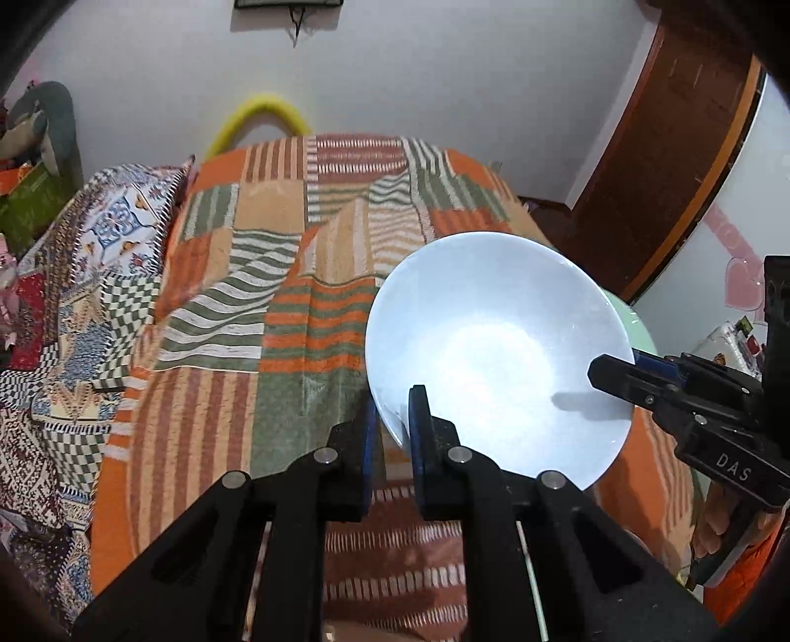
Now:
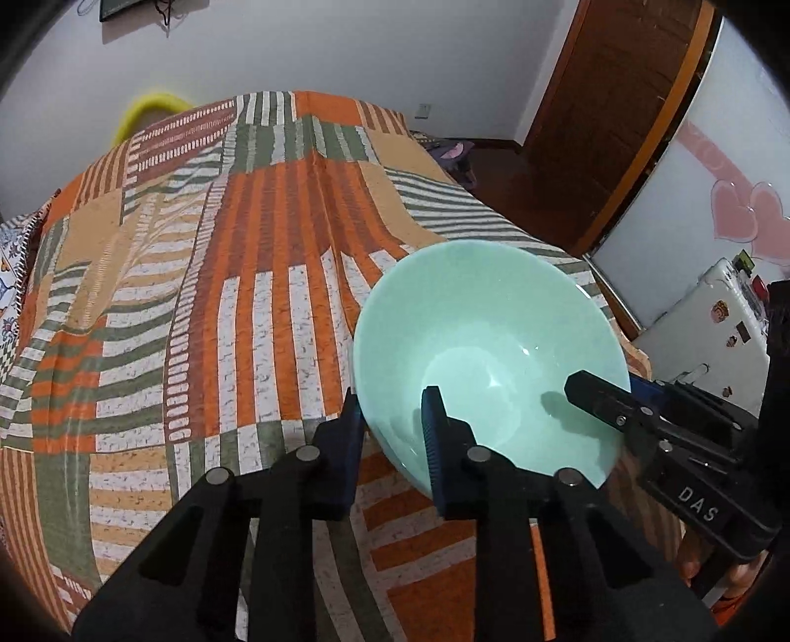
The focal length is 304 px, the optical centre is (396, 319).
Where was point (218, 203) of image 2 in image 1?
[430, 227]
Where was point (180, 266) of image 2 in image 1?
hidden
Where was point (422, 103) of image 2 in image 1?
[495, 160]
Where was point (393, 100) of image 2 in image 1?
[472, 154]
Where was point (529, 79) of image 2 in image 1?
[586, 148]
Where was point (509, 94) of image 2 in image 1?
[567, 161]
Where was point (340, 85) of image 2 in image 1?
[432, 133]
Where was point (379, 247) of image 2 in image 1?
hidden
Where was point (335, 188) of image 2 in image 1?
hidden
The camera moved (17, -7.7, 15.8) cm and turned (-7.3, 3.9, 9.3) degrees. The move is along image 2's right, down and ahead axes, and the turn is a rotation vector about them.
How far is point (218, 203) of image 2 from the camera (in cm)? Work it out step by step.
Match in image 1: (430, 227)
Lens distortion: too large to triangulate
Depth ≈ 24.5 cm
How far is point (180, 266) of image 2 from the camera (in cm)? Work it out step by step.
Match in image 1: hidden, so can't triangulate
Depth ≈ 19.4 cm
